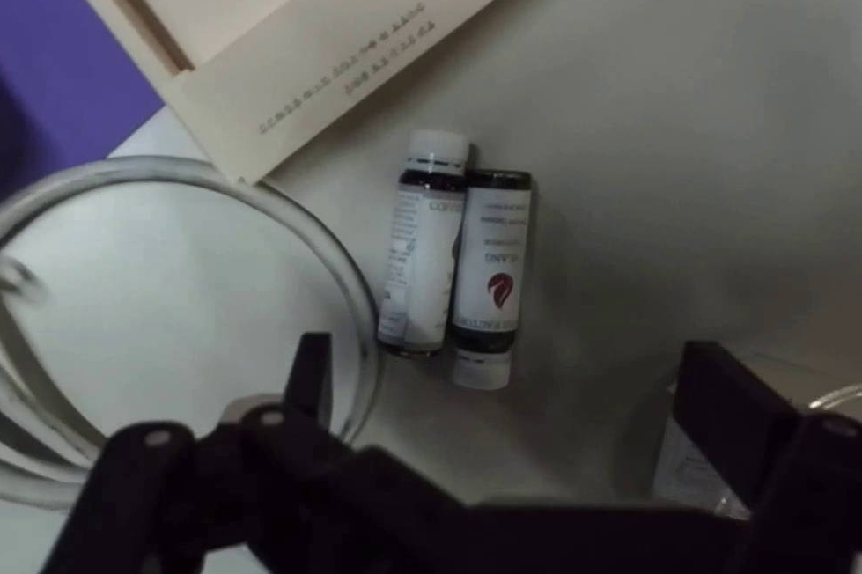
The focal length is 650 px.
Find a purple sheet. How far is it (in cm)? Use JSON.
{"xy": [56, 92], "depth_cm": 20.7}
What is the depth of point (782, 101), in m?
0.26
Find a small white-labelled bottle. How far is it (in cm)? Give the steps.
Location: (499, 189)
Edges: (477, 388), (501, 171)
Apparent span = sqrt((501 - 477)^2 + (388 - 171)^2) = 218 px
Physical span ≈ 7.6 cm
Distance = focal length * physical span / apparent span = 650 * 7.6 / 218 = 22.7 cm
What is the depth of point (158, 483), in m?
0.10
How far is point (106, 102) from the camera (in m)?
0.21
